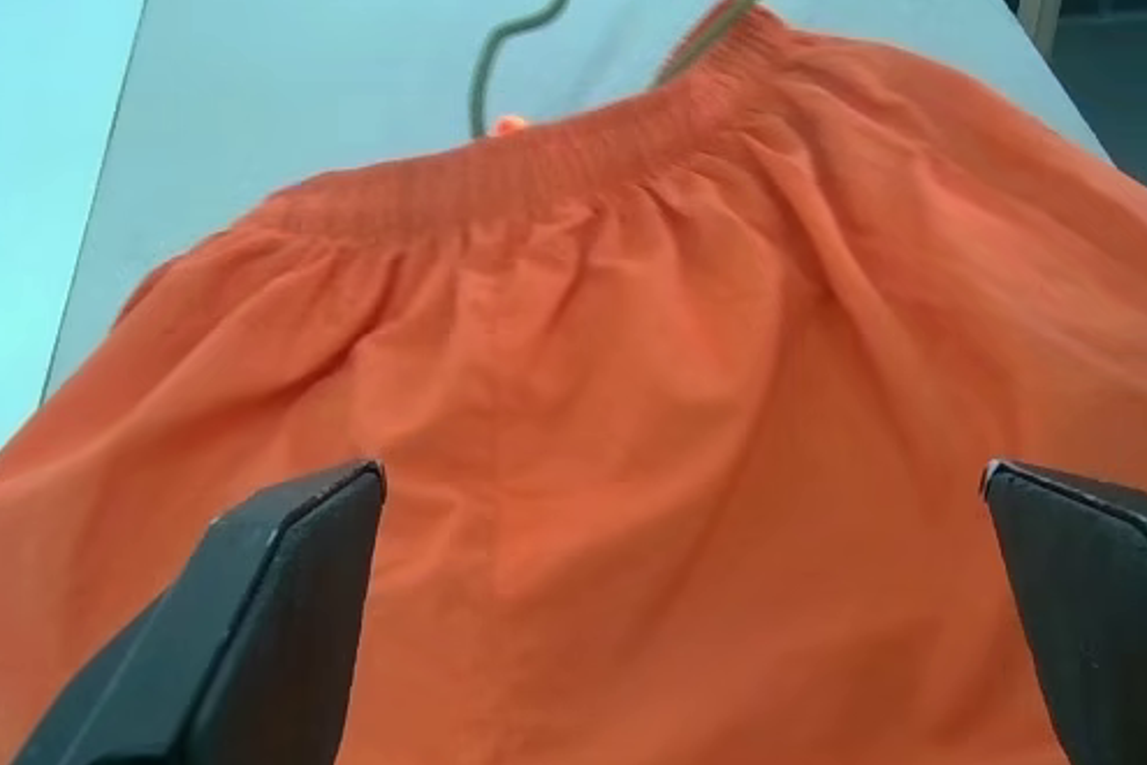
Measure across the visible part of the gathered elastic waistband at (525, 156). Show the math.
True size ≈ 16.7 cm
Edges: (328, 233), (782, 58)
Size in pixels = sqrt((782 - 328)^2 + (233 - 58)^2) = 487 px
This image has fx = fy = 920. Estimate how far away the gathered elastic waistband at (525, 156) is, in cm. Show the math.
Depth = focal length * true size / size in pixels = 920 * 16.7 / 487 = 31.5 cm
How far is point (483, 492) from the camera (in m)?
0.238
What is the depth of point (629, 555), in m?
0.220
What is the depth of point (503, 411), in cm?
25.3
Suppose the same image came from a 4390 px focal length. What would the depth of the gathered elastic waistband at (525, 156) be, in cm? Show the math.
Depth = focal length * true size / size in pixels = 4390 * 16.7 / 487 = 150.5 cm
